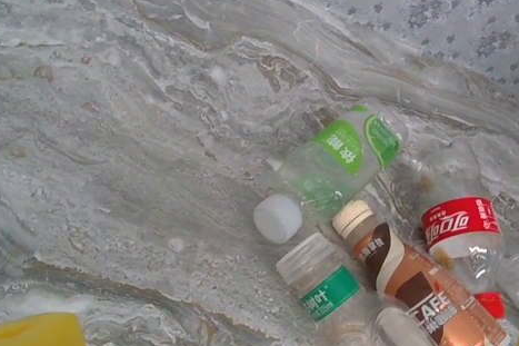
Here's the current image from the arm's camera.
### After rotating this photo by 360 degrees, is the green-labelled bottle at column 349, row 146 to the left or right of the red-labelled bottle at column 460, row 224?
Left.

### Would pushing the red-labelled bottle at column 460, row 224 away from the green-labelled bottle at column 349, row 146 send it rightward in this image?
Yes.

